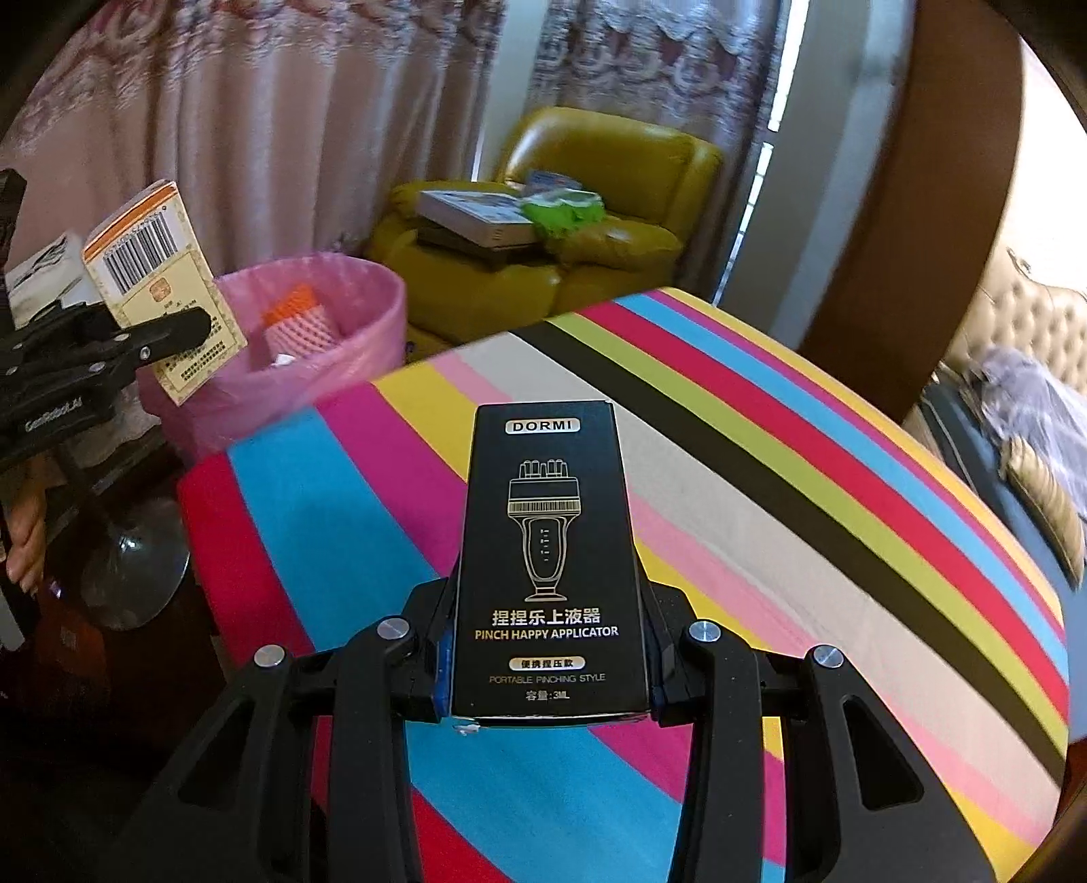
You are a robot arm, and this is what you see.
Along the camera's depth axis, is the small dark box at <549, 648> closer or farther than the striped cloth at <802, 526>? -> closer
Right or left: which way would the striped cloth at <802, 526> need to move to be horizontally centred in the frame? -> left
Find the small dark box at <549, 648> in the image. Is the striped cloth at <802, 526> to the right or left of it? -> right
Is the small dark box at <549, 648> less broad than 2 cm? Yes or no? -> no
